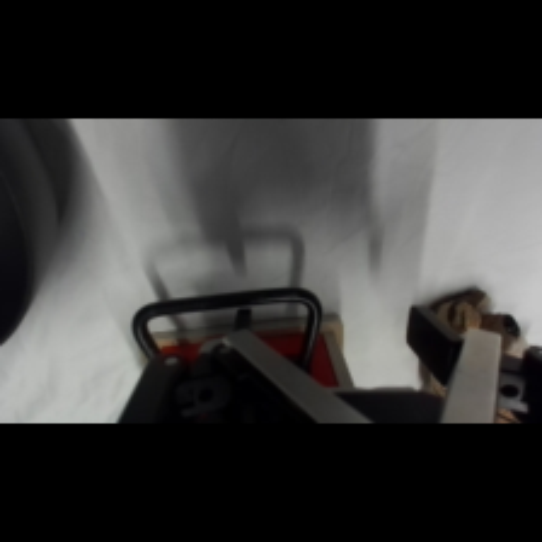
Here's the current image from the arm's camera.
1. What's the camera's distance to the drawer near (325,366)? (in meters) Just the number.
0.192
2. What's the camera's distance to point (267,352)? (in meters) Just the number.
0.098
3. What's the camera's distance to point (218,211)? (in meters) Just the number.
0.176
